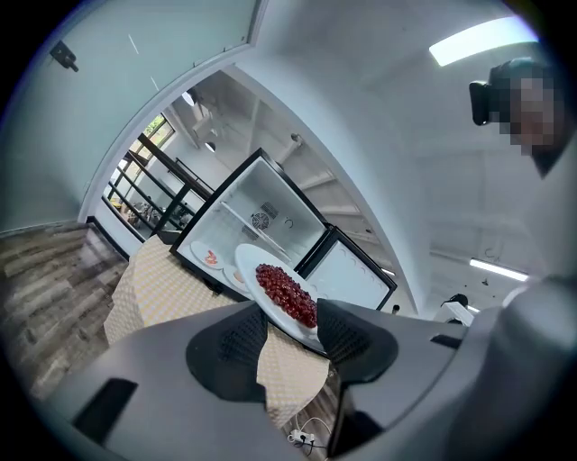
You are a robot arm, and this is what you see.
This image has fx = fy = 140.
Operator: distance camera the spot at pixel (361,177)
Robot: 154.2 cm
Operator: Next, the distance between the spot at pixel (334,333) and the spot at pixel (178,201).
Robot: 139.7 cm
Operator: Is the spot at pixel (361,305) or the spot at pixel (344,164) the nearer one?
Robot: the spot at pixel (361,305)
Operator: Tell me whether the spot at pixel (295,292) is closer to the camera than the spot at pixel (334,333). (yes/no)
Robot: no
Operator: What's the depth of the spot at pixel (350,123) in this frame?
Robot: 139.1 cm
